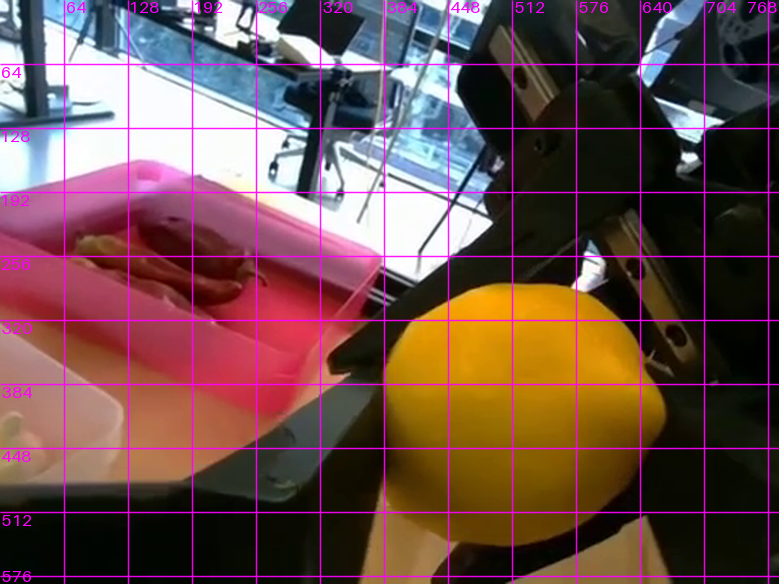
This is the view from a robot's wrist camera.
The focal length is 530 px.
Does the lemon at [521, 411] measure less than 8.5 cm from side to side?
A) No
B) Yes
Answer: B
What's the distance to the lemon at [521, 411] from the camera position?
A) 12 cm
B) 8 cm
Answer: B
